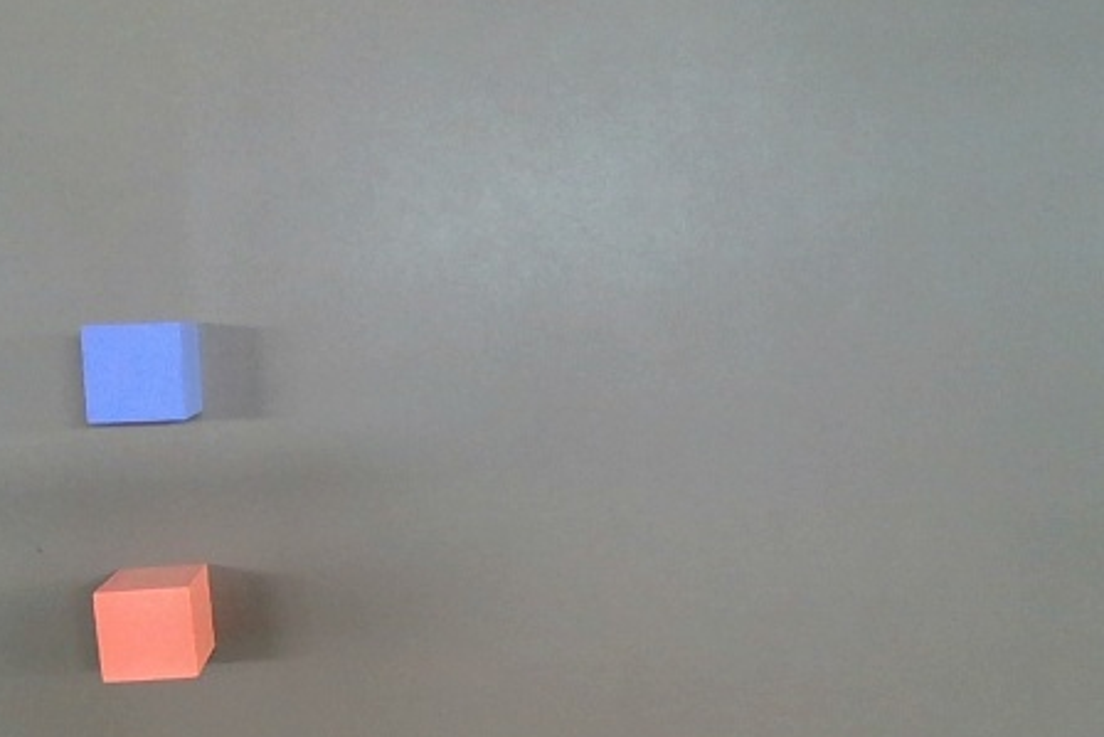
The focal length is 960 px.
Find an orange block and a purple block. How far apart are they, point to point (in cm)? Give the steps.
Orange block: pixel (154, 624), depth ≈ 60.6 cm
Purple block: pixel (141, 373), depth ≈ 58.2 cm
Difference across the image ≈ 15.8 cm
Depth difference = 60.6 − 58.2 = 2.4 cm
Straight-line distance = √(difference across the image² + depth difference²) = √(15.8² + 2.4²) = 16.0 cm
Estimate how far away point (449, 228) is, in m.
0.633
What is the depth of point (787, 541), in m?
0.669
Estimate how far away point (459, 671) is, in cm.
67.9
